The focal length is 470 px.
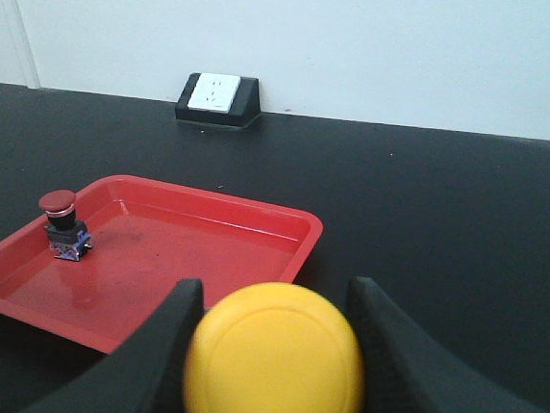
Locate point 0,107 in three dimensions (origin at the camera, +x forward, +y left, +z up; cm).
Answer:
(103.9, 59.9, 21.7)

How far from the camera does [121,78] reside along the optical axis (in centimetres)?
105.6

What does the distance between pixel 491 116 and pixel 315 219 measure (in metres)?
0.45

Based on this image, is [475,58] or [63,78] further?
[63,78]

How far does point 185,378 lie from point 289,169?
0.65 m

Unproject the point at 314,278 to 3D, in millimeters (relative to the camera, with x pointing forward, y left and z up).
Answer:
(523, -44, -79)

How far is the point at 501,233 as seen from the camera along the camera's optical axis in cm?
58.8

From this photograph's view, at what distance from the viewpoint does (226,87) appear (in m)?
0.93

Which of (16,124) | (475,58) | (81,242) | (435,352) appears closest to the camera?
(435,352)

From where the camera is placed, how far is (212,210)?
617 mm

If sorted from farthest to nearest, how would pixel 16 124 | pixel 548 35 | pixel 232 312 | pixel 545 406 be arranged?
1. pixel 16 124
2. pixel 548 35
3. pixel 545 406
4. pixel 232 312

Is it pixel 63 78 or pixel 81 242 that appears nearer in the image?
pixel 81 242

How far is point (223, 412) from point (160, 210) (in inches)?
22.53

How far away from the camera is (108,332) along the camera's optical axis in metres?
0.46

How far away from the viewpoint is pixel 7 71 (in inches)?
45.96

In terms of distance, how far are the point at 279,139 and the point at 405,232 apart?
13.12 inches

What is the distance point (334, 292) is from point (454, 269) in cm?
14.1

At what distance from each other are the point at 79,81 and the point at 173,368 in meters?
1.15

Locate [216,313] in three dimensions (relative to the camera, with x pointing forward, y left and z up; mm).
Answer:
(108, 13, -24)

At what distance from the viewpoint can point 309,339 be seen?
102mm

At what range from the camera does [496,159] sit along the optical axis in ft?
2.48

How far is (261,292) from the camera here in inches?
4.33

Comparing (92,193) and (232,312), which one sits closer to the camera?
(232,312)
